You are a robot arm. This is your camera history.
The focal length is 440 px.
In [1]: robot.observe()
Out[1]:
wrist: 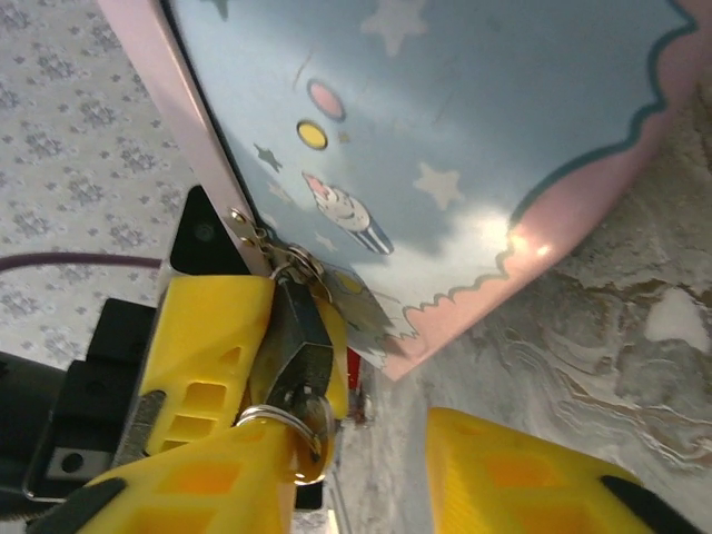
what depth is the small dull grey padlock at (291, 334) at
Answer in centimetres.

Depth: 9.7 cm.

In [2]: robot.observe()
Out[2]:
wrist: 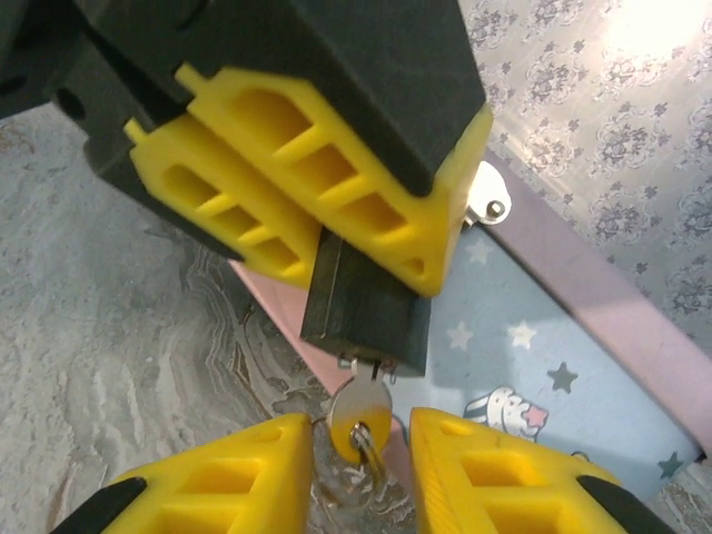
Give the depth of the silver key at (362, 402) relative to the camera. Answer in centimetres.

Estimated at 9.3 cm.

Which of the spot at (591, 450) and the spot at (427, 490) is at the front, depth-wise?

The spot at (427, 490) is nearer the lens.

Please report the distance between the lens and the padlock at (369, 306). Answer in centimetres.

Depth: 8.6 cm.

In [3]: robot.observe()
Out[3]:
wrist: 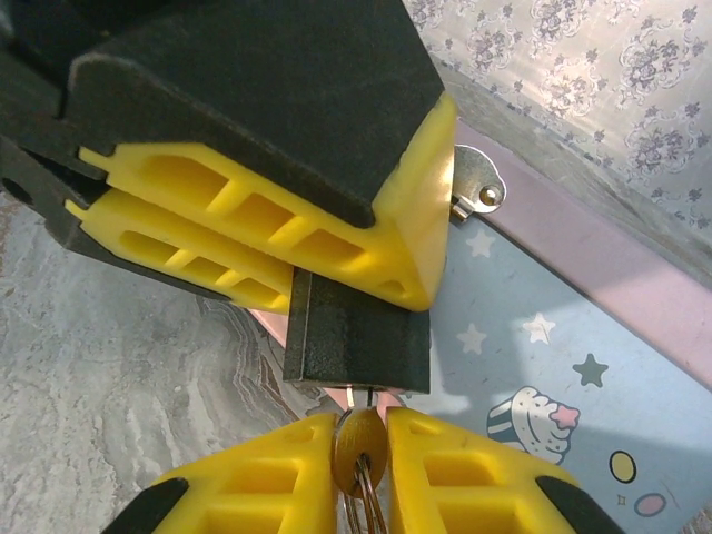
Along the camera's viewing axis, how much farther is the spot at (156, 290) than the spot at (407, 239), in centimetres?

About 14.6 cm further away.

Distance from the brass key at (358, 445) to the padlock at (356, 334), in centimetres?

It's about 2.1 cm.

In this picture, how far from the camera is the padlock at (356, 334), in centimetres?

That's 8.1 cm.

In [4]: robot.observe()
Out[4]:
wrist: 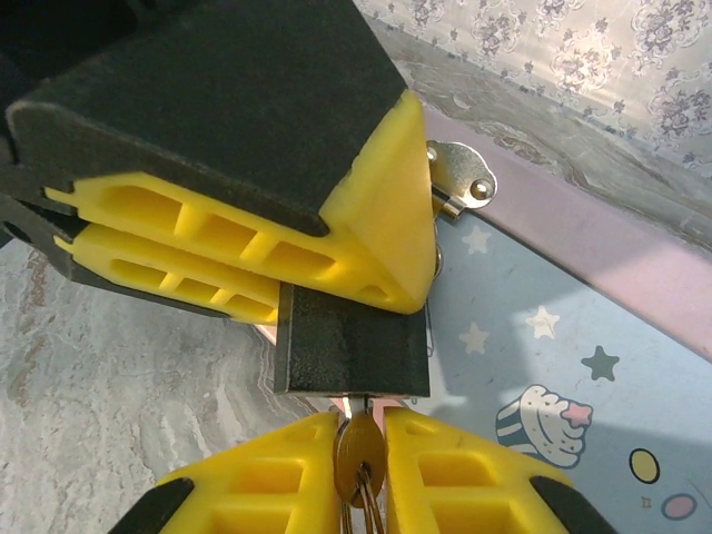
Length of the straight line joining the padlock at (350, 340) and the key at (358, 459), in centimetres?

About 2.2 cm, straight-line.

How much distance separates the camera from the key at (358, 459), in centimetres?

Somewhere near 7.9 cm.

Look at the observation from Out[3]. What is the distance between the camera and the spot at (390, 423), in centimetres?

The camera is 8.4 cm from the spot at (390, 423).

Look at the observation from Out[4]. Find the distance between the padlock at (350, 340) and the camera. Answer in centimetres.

Roughly 8.5 cm from the viewpoint.

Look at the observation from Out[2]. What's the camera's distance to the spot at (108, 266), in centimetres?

About 19.9 cm.

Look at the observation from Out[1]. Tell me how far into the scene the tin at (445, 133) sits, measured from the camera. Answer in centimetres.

Somewhere near 5.0 cm.

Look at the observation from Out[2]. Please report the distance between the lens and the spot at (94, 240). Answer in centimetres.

Maybe 20.4 cm.

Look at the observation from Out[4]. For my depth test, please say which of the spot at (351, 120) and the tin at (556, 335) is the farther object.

Looks like the tin at (556, 335).

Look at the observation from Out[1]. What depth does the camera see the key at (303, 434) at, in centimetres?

The camera is 9.3 cm from the key at (303, 434).

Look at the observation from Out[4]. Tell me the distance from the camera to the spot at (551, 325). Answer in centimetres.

Maybe 9.9 cm.

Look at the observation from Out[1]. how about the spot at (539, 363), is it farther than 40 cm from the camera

No.

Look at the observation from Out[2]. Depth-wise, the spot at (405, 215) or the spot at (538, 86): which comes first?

Going with the spot at (405, 215).

